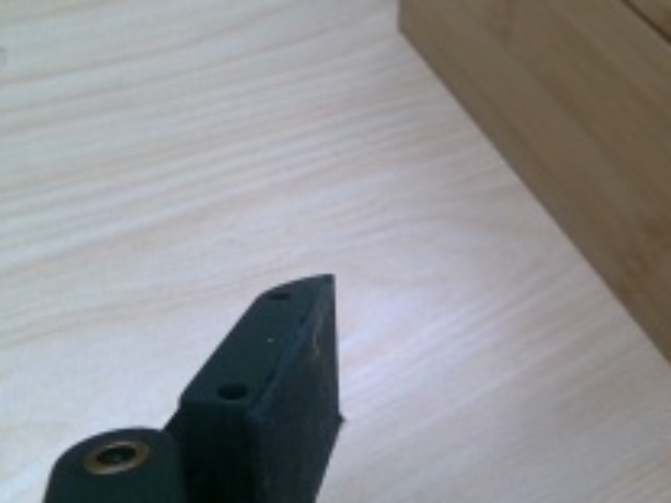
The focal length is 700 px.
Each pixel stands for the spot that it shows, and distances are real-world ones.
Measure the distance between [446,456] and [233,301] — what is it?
0.071 metres

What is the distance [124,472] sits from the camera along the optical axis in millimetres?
69

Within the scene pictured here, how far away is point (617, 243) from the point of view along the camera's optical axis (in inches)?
7.22

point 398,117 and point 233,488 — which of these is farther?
point 398,117

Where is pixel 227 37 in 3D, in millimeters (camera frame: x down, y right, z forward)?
(-77, -37, 270)

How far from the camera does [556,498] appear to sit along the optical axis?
15.6 centimetres

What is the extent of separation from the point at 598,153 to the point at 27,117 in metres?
0.177

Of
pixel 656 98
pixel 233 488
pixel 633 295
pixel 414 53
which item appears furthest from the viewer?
pixel 414 53

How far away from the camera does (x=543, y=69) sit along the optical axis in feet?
0.628

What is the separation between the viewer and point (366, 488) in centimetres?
16.1

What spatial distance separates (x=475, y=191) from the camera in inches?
8.60

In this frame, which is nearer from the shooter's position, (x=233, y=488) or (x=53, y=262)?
(x=233, y=488)

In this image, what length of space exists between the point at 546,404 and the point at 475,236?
0.188 ft

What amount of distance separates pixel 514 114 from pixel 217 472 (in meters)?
0.168

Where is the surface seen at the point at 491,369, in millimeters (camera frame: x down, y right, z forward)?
(31, 41, 179)

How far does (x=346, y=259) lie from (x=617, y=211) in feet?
0.252

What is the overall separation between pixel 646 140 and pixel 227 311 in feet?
0.381

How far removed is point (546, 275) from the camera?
0.197 m

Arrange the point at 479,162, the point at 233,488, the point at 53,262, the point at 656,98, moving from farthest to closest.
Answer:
the point at 479,162 > the point at 53,262 > the point at 656,98 > the point at 233,488

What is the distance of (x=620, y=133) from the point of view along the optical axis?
0.550ft

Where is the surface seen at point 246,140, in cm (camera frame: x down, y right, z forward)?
(-3.5, -2.7, 23.5)

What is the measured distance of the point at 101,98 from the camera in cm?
24.9

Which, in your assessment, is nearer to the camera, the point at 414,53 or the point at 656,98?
the point at 656,98
